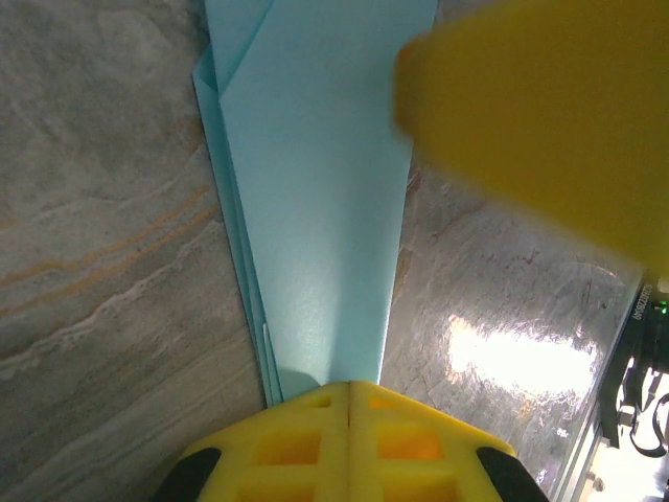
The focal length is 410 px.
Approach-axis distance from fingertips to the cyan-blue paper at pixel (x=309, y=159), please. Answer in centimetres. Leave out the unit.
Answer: 1.1
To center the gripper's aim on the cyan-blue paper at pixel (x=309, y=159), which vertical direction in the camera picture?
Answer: up
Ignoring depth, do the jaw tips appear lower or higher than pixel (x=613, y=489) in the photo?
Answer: higher
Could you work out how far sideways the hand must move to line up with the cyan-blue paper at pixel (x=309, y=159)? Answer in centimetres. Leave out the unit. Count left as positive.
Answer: +0.7
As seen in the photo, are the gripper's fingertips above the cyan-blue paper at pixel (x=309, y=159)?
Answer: no
